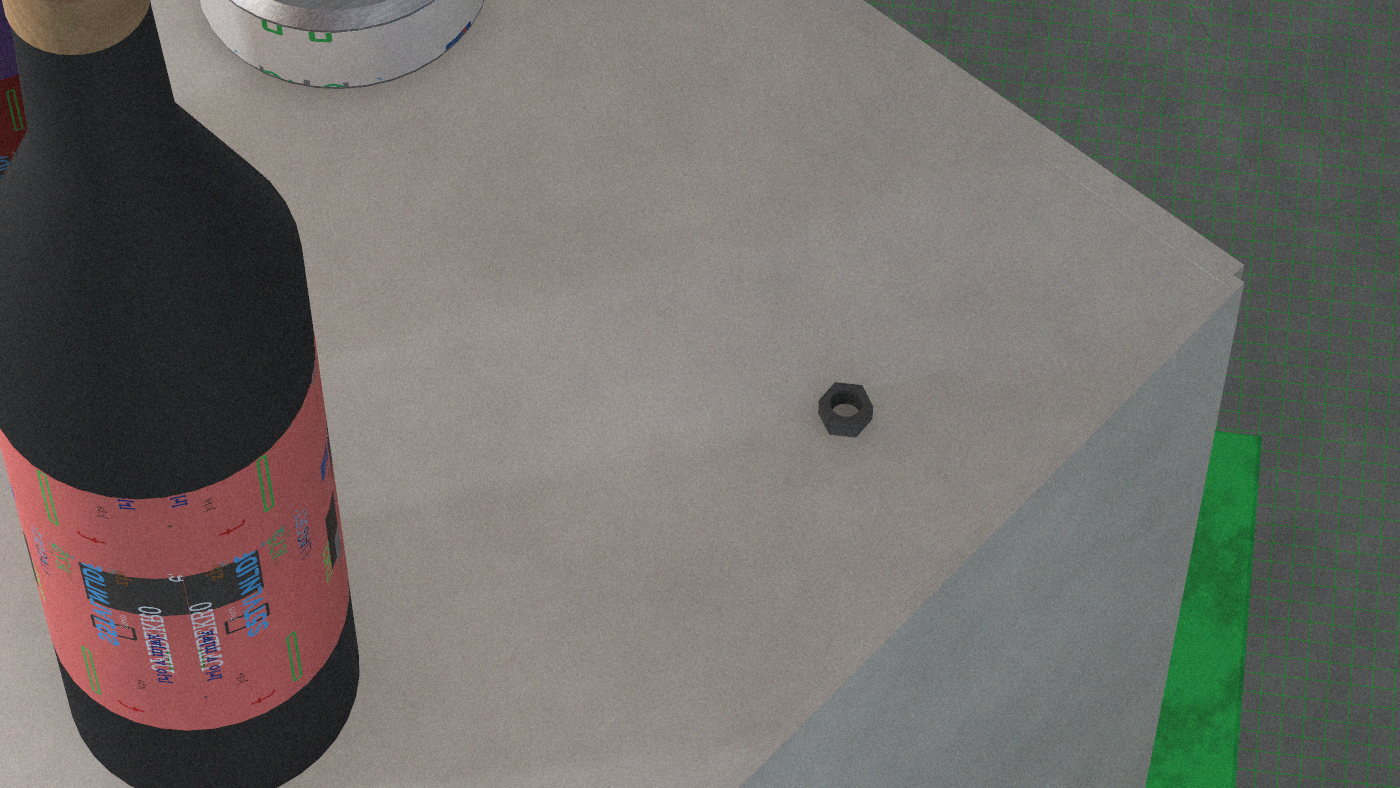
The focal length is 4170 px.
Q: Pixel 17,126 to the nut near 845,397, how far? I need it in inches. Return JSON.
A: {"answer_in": 9.6}
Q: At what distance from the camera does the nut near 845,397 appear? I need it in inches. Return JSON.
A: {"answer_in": 44.4}
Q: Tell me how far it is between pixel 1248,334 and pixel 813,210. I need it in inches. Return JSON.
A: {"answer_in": 62.0}
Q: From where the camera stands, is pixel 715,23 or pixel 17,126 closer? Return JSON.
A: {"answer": "pixel 17,126"}
